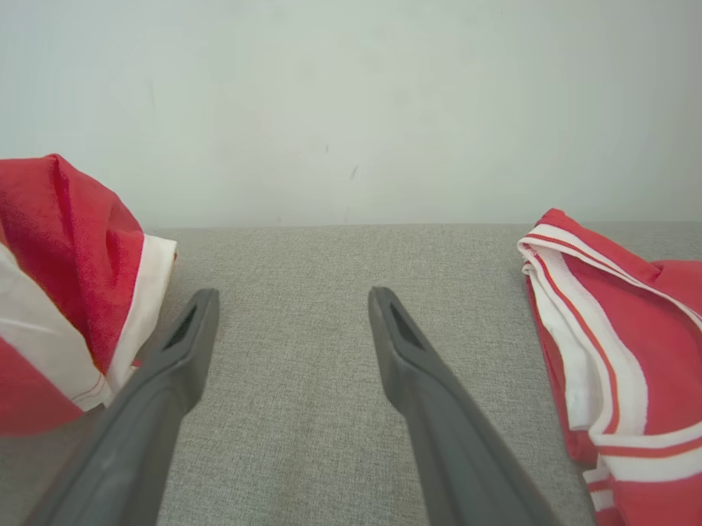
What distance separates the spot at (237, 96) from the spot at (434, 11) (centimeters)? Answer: around 24.1 cm
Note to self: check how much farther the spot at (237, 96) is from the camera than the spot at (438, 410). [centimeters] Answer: around 37.9 cm
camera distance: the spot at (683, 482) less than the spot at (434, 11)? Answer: yes
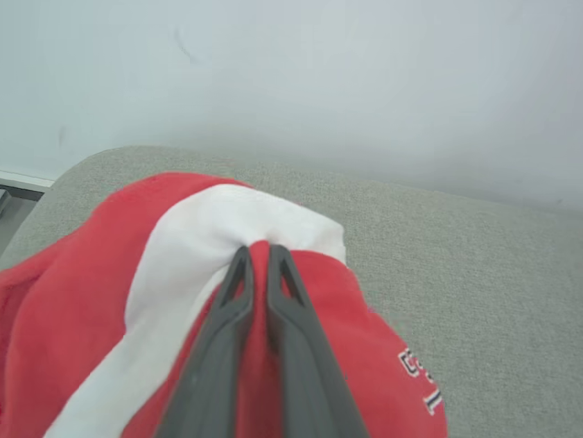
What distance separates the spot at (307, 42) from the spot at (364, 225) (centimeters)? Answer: around 20.6 cm
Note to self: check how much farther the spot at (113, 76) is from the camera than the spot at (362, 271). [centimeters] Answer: around 16.1 cm
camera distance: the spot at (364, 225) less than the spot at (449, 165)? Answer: yes
